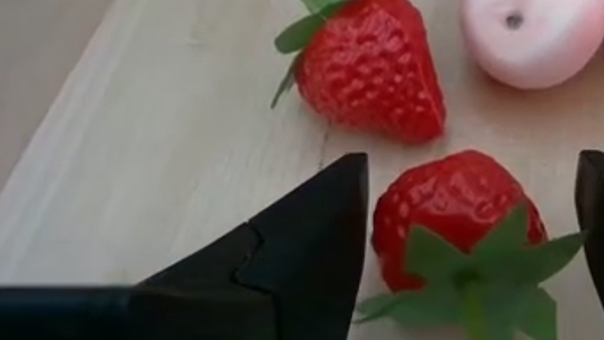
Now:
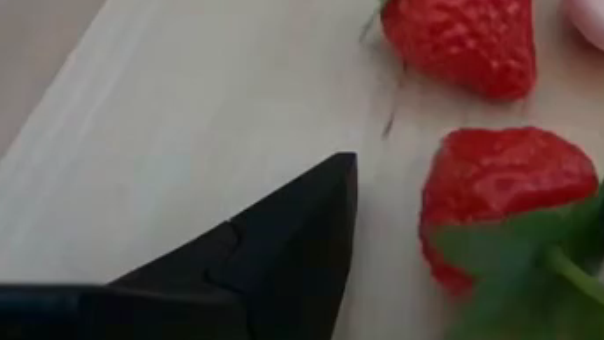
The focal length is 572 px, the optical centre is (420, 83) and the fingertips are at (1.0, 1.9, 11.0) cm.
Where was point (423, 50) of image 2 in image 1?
[331, 106]
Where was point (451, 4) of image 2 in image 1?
[344, 63]
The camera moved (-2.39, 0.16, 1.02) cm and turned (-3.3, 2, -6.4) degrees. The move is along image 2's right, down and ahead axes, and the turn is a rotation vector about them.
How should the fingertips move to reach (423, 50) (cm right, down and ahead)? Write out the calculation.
Same point in image 1: (331, 106)
Lens distortion: small
Corrected for the turn = (331, 106) rotated by (3.3, -2, 6.4) degrees = (310, 62)
Shift in x = 310 - 423 = -113 px
Pixels from centre = 310 - 420 = -110 px
Depth = (focal length · move right - pixels from centre · move ahead) / shift = (572 · (-2.39) - (-110) · 1.02) / (-113) = (-1367.08 - (-112.2)) / (-113) = -1254.88 / (-113) = 11.1 cm
Right of the camera = (x - centre x) · depth / focal length = (423 - 420) · 11.1 / 572 = 0.1 cm
Down from the camera = (y - centre y) · depth / focal length = (50 - 83) · 11.1 / 572 = -0.6 cm
From the fingertips = (right, down, depth) - fingertips = (0.1, -0.6, 11.1) - (1.0, 1.9, 11.0) = (-0.9, -2.5, 0.1) cm
Between the fingers? no
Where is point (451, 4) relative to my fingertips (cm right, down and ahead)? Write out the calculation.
Same point in image 1: (344, 63)
Lens distortion: small
Corrected for the turn = (344, 63) rotated by (3.3, -2, 6.4) degrees = (328, 20)
Shift in x = 328 - 451 = -123 px
Pixels from centre = 328 - 420 = -92 px
Depth = (focal length · move right - pixels from centre · move ahead) / shift = (572 · (-2.39) - (-92) · 1.02) / (-123) = (-1367.08 - (-93.84)) / (-123) = -1273.24 / (-123) = 10.4 cm
Right of the camera = (x - centre x) · depth / focal length = (451 - 420) · 10.4 / 572 = 0.6 cm
Down from the camera = (y - centre y) · depth / focal length = (4 - 83) · 10.4 / 572 = -1.4 cm
From the fingertips = (right, down, depth) - fingertips = (0.6, -1.4, 10.4) - (1.0, 1.9, 11.0) = (-0.4, -3.3, -0.6) cm
Between the fingers? no
